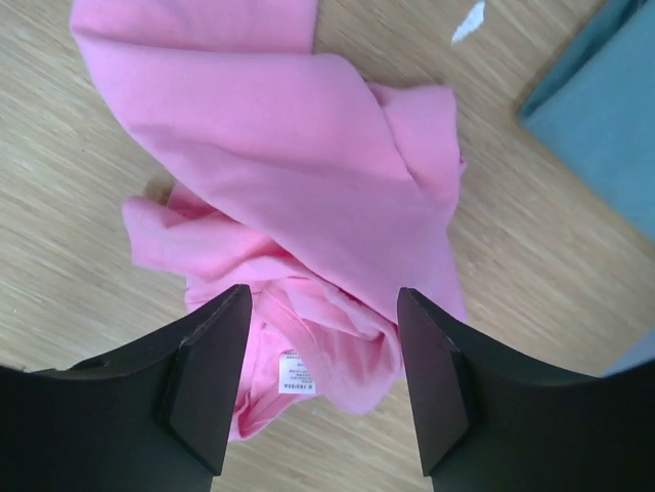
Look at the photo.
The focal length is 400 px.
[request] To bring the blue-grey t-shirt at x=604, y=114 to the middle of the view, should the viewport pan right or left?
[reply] right
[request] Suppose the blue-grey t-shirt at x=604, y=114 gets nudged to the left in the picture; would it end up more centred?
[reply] yes
